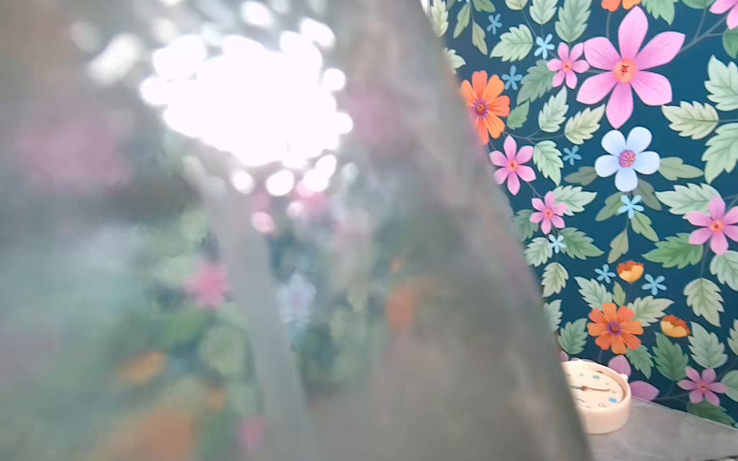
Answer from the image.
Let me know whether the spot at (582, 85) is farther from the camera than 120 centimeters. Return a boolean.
false
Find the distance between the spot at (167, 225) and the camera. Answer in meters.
roughly 0.063 meters
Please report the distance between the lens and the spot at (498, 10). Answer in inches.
roughly 26.3 inches
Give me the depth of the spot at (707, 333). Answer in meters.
roughly 0.529 meters
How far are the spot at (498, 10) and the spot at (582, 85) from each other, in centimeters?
roughly 18.1 centimeters
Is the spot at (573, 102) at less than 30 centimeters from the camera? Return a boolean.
false
